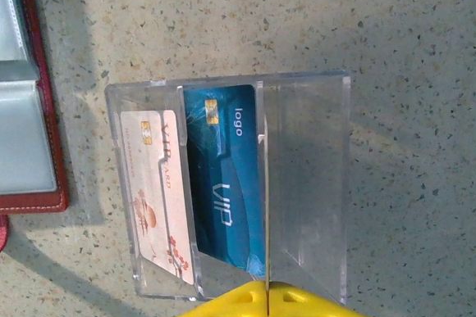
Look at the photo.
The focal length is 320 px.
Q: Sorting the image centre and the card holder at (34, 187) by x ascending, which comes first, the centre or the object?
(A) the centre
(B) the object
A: B
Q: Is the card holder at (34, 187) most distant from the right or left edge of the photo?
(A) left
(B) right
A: B
